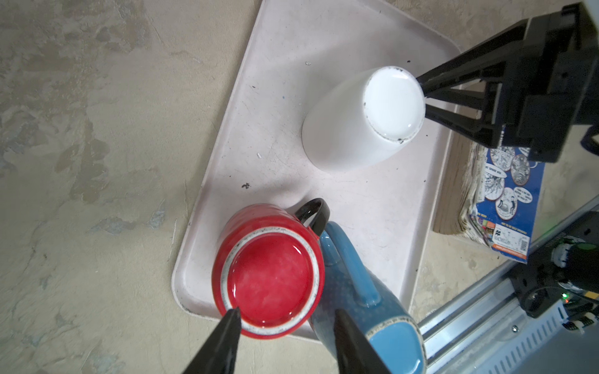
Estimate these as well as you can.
Query: Which direction, right or left, would a robot push the red mug seen at (269,264) to get it to the handle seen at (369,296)?
Result: right
Query: Is the white mug seen at (367,118) to the right of the red mug seen at (269,264) or to the left of it, in the image?
Result: right
Query: Taking the white mug seen at (367,118) as the starting point, is the red mug seen at (269,264) up or down in the frame?
Result: down
Query: Picture the gripper moving 4 cm forward the way it points: would its fingertips end up short of the white mug seen at (367,118)? Yes or no?
Result: yes
